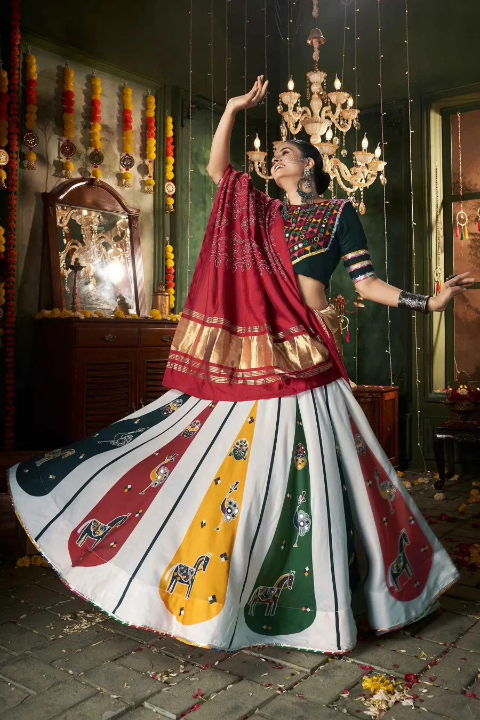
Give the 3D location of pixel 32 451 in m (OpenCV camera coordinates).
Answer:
(-1.06, 0.47, 3.35)

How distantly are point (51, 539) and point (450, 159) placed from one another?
4.58m

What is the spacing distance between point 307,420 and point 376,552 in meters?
0.46

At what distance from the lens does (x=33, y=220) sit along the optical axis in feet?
14.0

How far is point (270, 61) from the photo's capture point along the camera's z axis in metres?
5.96

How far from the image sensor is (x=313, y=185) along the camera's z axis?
229 cm

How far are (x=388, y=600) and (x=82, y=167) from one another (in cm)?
364

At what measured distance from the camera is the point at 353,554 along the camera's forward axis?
2072 millimetres

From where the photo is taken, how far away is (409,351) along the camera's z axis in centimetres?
536

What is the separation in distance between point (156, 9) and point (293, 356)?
159 inches

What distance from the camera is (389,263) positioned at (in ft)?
17.9

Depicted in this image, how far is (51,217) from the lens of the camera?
170 inches

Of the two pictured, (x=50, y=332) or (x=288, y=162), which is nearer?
(x=288, y=162)

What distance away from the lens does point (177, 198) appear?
523cm

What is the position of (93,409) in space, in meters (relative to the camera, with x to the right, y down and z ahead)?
(-0.91, 0.31, 4.08)

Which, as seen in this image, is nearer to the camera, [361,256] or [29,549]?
[361,256]

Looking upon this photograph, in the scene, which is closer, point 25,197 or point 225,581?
point 225,581

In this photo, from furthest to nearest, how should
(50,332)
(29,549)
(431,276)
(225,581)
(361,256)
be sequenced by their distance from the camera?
1. (431,276)
2. (50,332)
3. (29,549)
4. (361,256)
5. (225,581)

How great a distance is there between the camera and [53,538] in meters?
2.13

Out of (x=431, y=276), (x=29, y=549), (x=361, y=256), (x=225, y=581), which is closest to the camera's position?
(x=225, y=581)

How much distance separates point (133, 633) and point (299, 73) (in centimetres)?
524

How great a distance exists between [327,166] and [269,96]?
6.71 feet

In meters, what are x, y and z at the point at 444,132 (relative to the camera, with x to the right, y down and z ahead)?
(1.68, -1.87, 5.39)
